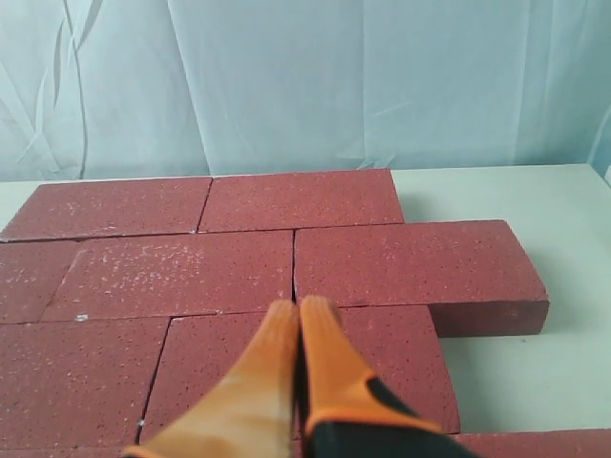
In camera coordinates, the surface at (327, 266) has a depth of 0.476 metres.
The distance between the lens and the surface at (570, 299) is 0.488 metres.
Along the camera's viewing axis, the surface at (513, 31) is 0.608 metres out.
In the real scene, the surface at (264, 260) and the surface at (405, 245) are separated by 0.148 metres, point to point.
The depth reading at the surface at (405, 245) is 0.494 metres.
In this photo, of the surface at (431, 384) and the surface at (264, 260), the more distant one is the surface at (264, 260).
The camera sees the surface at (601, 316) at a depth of 0.468 metres.
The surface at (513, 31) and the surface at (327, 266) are 0.399 metres apart.
